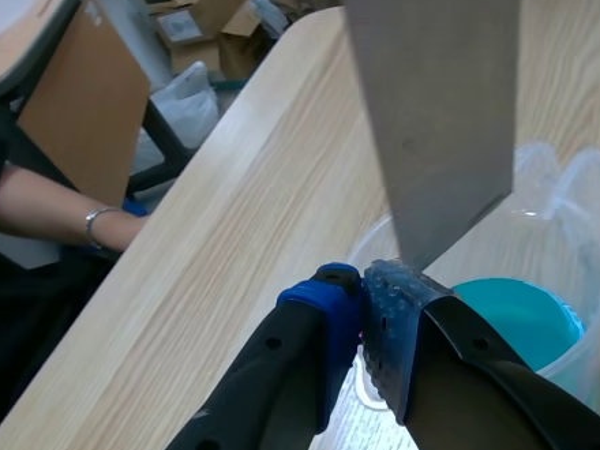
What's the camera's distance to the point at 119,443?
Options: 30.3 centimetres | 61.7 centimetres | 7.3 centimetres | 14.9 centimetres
30.3 centimetres
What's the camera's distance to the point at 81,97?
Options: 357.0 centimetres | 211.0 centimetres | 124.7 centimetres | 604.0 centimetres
124.7 centimetres
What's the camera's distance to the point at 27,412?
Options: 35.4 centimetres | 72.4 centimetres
35.4 centimetres
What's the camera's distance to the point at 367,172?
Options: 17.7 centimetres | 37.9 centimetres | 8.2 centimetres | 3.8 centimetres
37.9 centimetres
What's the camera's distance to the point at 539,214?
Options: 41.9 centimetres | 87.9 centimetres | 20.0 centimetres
20.0 centimetres
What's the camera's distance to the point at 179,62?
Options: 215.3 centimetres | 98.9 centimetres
215.3 centimetres
